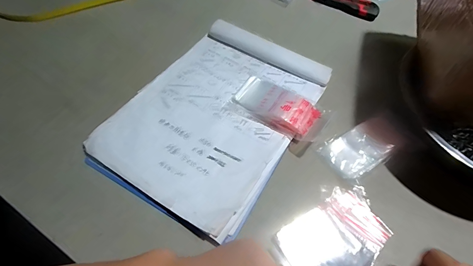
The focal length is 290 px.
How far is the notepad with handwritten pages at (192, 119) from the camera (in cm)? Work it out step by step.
Endpoints: (254, 34), (149, 204)
Physical size ≈ 28.0 cm
Size in the image = sqrt((254 - 149)^2 + (204 - 34)^2) = 200 px
Distance from the camera = focal length * physical size / size in the image = 290 * 28.0 / 200 = 40.6 cm
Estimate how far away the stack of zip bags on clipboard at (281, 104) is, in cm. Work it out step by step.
Endpoints: (241, 87), (321, 131)
Physical size ≈ 12.8 cm
Size in the image = sqrt((321 - 241)^2 + (131 - 87)^2) = 91 px
Distance from the camera = focal length * physical size / size in the image = 290 * 12.8 / 91 = 40.8 cm
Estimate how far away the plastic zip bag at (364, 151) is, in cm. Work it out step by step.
Endpoints: (331, 167), (394, 125)
Physical size ≈ 10.0 cm
Size in the image = sqrt((394 - 331)^2 + (167 - 125)^2) = 76 px
Distance from the camera = focal length * physical size / size in the image = 290 * 10.0 / 76 = 38.2 cm
